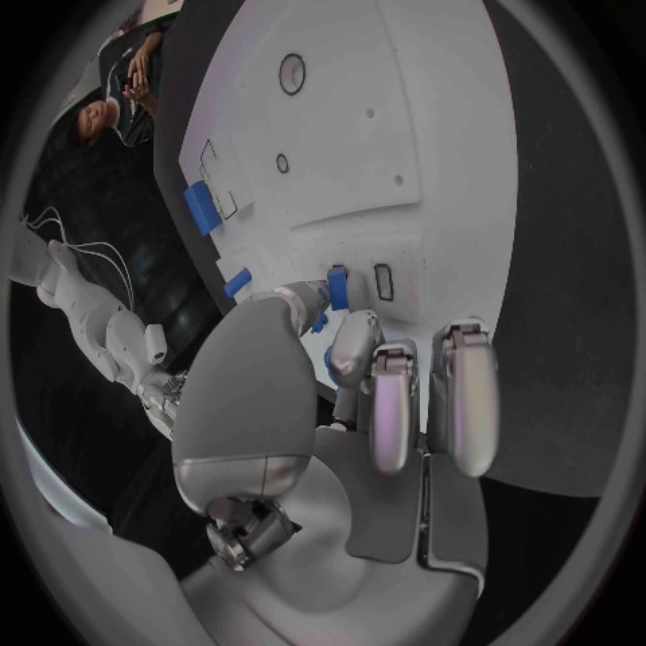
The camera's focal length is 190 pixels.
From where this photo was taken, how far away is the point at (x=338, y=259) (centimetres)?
Around 13.3 cm.
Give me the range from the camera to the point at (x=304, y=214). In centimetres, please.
I'd estimate 12.7 cm.
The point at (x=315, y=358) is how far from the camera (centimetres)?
About 27.7 cm.
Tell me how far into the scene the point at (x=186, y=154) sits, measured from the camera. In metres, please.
Somewhere near 0.180 m.
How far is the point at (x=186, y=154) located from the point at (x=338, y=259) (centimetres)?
Around 27.7 cm, point to point.
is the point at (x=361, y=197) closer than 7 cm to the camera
Nope.
